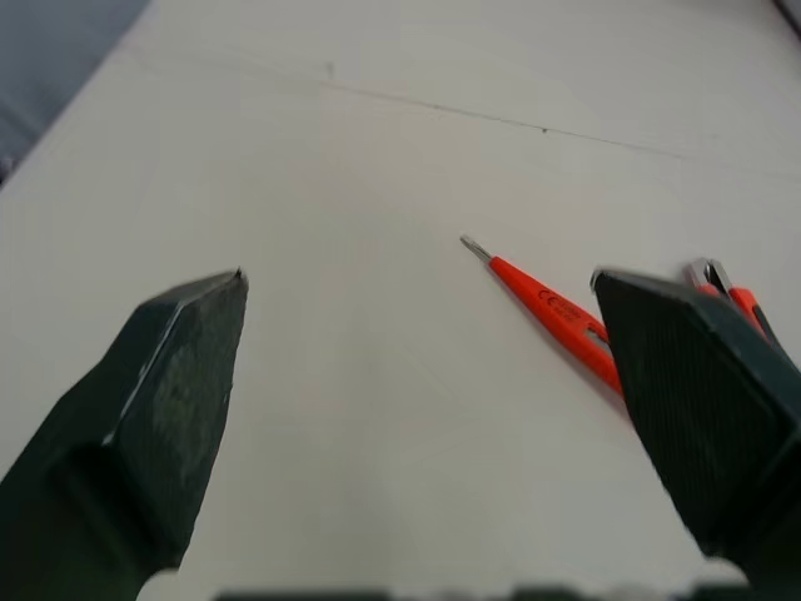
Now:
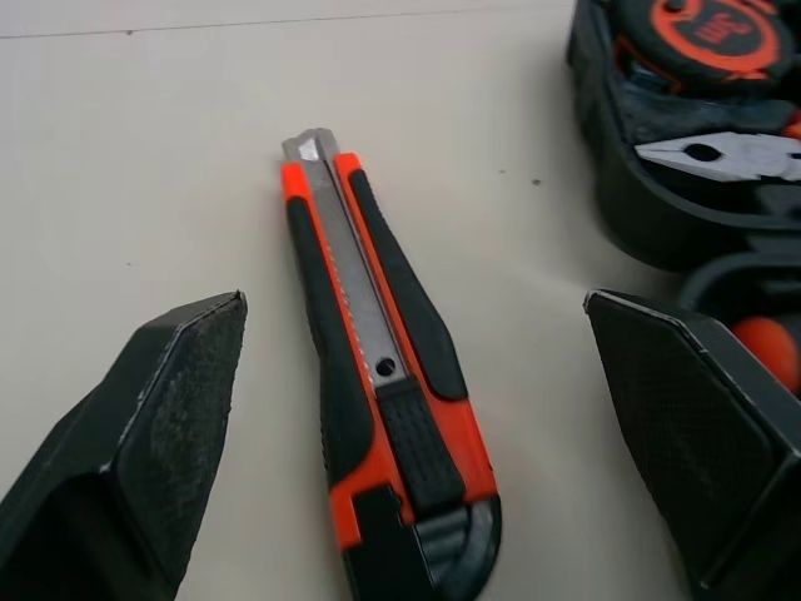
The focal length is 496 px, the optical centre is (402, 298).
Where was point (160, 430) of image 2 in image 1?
on the gripper
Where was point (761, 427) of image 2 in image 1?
on the gripper
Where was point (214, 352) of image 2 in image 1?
on the gripper
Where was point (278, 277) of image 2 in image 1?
hidden
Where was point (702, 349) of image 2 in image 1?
on the gripper
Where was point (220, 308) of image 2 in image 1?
on the gripper
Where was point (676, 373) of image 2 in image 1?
on the gripper
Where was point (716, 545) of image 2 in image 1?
on the gripper
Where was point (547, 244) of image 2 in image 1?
out of view
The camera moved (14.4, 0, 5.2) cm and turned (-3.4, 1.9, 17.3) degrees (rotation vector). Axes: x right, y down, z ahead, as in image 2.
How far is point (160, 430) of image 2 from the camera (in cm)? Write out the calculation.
Same point in image 1: it moves with the camera, so can't triangulate
Depth ~ 6.2 cm
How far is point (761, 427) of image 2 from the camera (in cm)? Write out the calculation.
Same point in image 1: it moves with the camera, so can't triangulate
Depth ~ 5.7 cm
